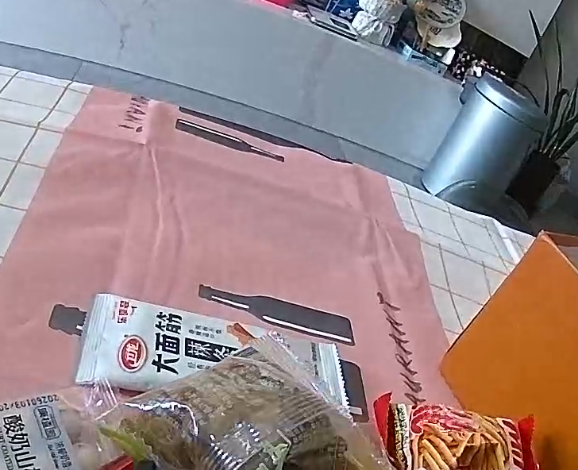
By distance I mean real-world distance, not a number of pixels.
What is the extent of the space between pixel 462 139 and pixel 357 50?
408 mm

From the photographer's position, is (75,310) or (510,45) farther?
(510,45)

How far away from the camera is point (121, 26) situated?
158.3cm

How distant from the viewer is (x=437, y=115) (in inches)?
73.01

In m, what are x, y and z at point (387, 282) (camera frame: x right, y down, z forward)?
(0.074, 0.034, 0.441)

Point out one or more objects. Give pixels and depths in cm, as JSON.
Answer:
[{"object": "metal bin", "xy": [483, 132], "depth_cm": 168.4}]

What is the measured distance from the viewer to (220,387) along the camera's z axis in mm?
150

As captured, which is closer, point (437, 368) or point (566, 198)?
point (437, 368)

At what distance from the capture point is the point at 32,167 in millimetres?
375

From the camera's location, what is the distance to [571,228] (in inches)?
89.22

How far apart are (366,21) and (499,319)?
1630mm

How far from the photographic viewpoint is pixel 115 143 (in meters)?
0.44

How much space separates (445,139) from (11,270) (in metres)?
1.68

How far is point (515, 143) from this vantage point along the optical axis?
5.486 ft

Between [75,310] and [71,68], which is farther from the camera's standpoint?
[71,68]

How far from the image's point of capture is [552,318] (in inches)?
12.29

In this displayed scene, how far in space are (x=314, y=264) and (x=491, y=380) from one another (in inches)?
5.71

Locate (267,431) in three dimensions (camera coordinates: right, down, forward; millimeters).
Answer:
(-5, 47, 137)
